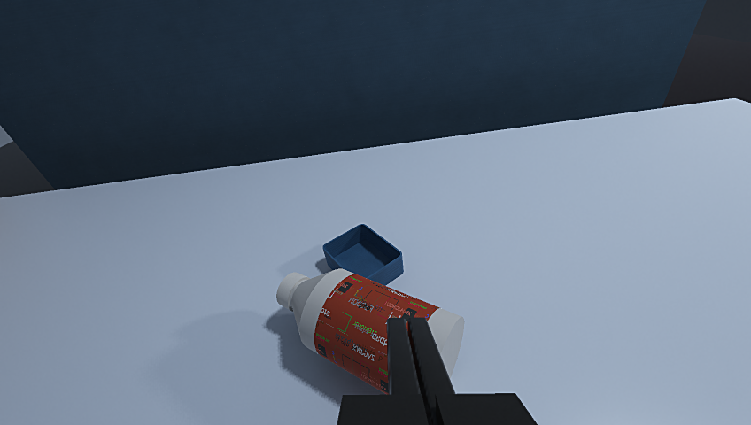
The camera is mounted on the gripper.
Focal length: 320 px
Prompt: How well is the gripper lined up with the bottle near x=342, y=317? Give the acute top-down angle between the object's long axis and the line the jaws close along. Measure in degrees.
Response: Approx. 32°

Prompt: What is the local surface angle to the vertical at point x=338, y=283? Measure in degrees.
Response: Approx. 82°

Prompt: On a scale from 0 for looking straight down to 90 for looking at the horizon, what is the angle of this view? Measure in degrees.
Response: Approx. 54°

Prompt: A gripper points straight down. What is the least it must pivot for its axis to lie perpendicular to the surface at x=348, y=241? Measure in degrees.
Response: Approx. 90°

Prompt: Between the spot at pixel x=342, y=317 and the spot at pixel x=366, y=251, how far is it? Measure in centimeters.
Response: Approx. 13.7 cm

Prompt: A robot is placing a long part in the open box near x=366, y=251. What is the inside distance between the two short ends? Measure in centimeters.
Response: Approx. 6.6 cm

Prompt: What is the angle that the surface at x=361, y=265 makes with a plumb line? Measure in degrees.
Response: Approx. 90°

